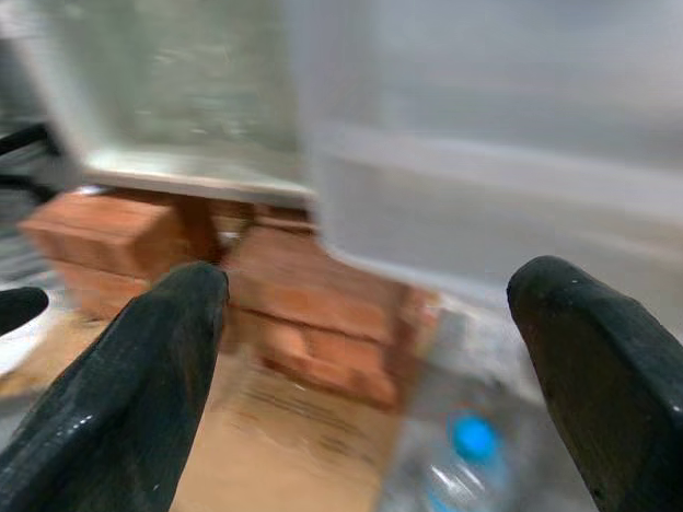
Input: Please tell me the depth of point x=89, y=247 as seen from the camera.
Output: 63.7 cm.
Input: Please tell me the depth of point x=594, y=322 as seen from the camera.
Output: 7.0 cm.
Input: Please tell me the depth of point x=357, y=249 as seen from the camera.
Output: 37.6 cm.
Input: Please tell me the depth of point x=475, y=395 as seen from the camera.
Output: 60.8 cm.
Input: Please tell me the depth of point x=339, y=170 as seen from the camera.
Output: 34.0 cm.
Input: Please tell me the depth of point x=380, y=450 as seen from the camera.
Output: 55.8 cm.
